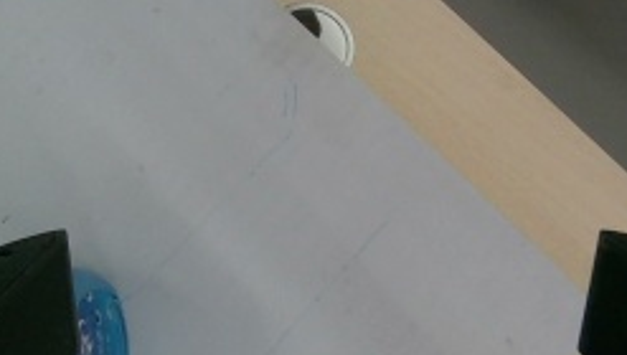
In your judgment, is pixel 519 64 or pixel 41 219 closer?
pixel 41 219

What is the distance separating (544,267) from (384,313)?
94 mm

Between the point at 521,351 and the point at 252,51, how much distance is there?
8.70 inches

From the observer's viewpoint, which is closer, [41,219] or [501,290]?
[41,219]

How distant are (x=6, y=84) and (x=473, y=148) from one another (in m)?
0.270

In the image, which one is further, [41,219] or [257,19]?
[257,19]

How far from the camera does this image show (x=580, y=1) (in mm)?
1131

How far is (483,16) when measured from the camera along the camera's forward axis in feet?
3.610

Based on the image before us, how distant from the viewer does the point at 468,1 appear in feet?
3.619

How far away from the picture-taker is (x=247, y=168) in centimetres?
30.0

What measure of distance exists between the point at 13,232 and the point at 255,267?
12.7cm

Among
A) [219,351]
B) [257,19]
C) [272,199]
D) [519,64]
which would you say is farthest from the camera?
[519,64]

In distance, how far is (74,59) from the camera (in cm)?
30.1

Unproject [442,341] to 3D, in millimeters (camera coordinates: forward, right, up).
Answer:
(294, 69, -88)

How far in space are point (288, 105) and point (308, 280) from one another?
0.320 feet

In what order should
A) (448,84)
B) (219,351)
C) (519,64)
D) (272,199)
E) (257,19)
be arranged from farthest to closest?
1. (519,64)
2. (448,84)
3. (257,19)
4. (272,199)
5. (219,351)

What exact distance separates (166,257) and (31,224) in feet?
0.237

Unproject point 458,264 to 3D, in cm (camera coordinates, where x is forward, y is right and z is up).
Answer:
(30.4, 7.9, -4.8)

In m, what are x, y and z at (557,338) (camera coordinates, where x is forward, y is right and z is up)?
(0.302, 0.132, -0.088)

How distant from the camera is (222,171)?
29.8cm

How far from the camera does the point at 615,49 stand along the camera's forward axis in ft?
3.673

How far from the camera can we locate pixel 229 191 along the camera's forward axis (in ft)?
0.971

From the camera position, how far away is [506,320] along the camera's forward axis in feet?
0.986
